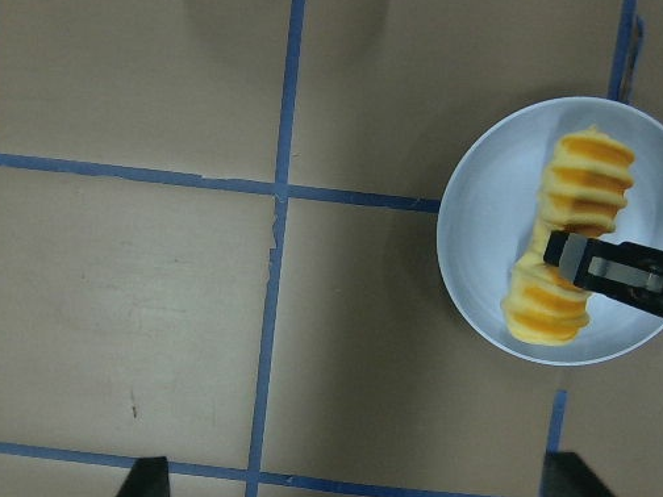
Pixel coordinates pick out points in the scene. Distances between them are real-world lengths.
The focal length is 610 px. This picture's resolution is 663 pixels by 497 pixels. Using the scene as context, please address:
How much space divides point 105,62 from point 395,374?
1.083ft

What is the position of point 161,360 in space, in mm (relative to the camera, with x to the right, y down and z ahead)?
(-138, 91, 487)

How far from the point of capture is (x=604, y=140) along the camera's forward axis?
0.419m

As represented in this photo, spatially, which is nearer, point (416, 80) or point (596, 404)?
point (416, 80)

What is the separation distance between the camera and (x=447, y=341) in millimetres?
488

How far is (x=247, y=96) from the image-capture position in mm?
458

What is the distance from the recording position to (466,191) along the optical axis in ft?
1.504

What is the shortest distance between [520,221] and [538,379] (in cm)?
12.8

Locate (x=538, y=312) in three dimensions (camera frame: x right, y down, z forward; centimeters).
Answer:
(14.9, 4.6, 44.6)

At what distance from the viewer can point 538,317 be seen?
0.447 metres

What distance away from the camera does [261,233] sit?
18.62 inches

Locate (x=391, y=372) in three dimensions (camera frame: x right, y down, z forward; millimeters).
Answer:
(48, 100, 491)

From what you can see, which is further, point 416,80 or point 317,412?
point 317,412

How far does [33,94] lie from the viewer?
1.495 ft

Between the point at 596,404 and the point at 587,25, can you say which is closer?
the point at 587,25

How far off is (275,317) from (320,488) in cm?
14.9

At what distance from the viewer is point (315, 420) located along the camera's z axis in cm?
49.6

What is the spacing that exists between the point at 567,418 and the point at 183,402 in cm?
31.1

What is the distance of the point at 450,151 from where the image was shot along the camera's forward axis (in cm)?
46.6

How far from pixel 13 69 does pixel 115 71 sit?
7.8cm

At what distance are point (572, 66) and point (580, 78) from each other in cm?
1.1
